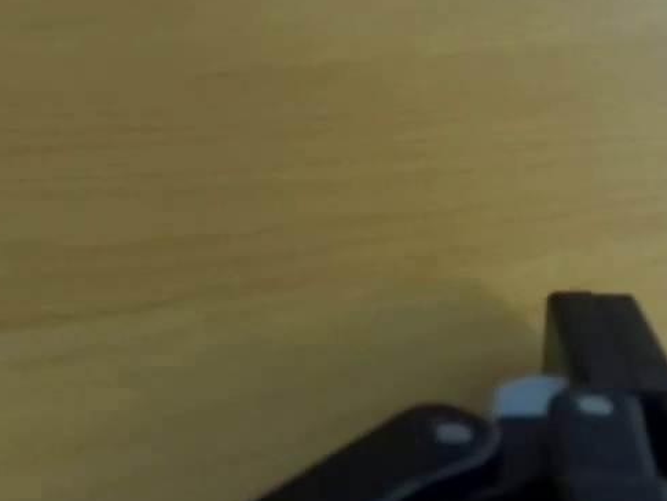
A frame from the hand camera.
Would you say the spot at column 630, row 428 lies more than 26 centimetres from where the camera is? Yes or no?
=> no
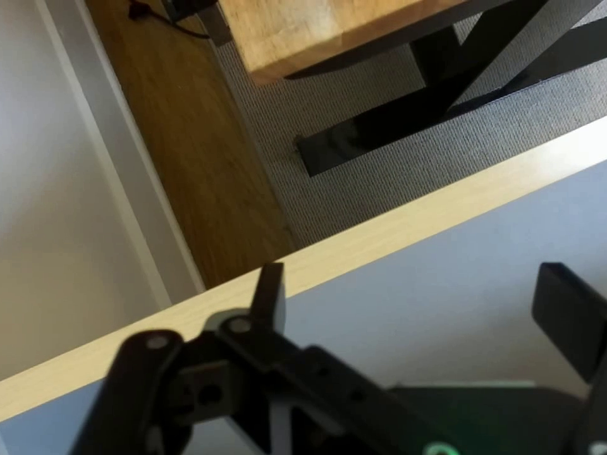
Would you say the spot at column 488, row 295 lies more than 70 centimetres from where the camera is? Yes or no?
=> no
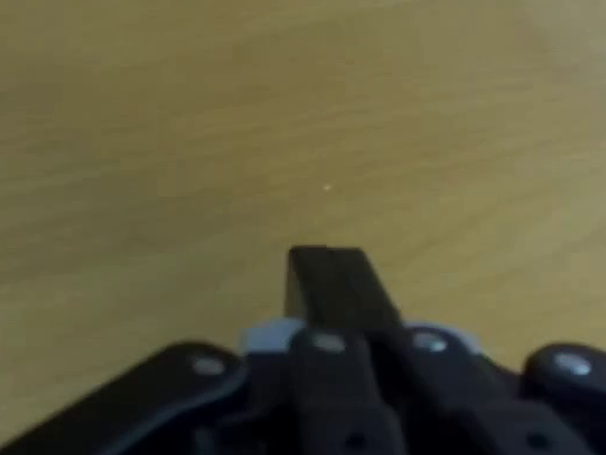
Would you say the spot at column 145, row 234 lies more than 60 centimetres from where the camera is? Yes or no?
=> no
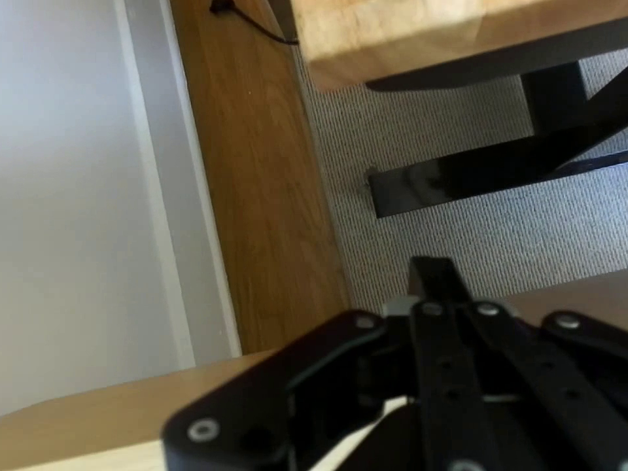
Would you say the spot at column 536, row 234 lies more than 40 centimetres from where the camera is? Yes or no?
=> yes
